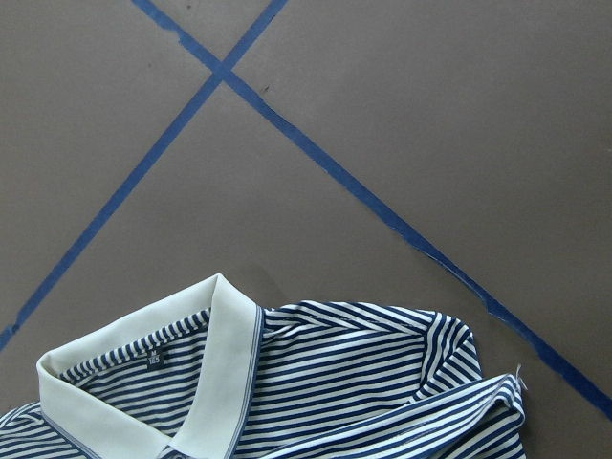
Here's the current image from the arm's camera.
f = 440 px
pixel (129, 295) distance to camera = 34cm
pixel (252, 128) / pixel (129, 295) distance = 16cm
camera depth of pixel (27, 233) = 36cm
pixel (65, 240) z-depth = 35cm
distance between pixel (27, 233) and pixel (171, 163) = 14cm
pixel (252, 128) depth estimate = 33cm
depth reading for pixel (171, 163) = 34cm
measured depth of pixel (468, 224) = 29cm
